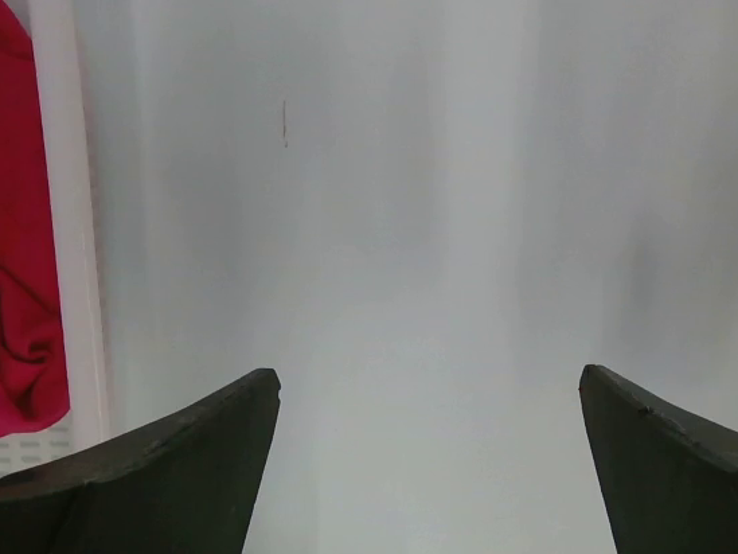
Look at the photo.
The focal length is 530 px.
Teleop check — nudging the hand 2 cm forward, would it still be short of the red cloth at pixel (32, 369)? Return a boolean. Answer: true
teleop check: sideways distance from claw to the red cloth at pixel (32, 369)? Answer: The side-to-side move that centers the gripper on the red cloth at pixel (32, 369) is 16.9 cm to the left.
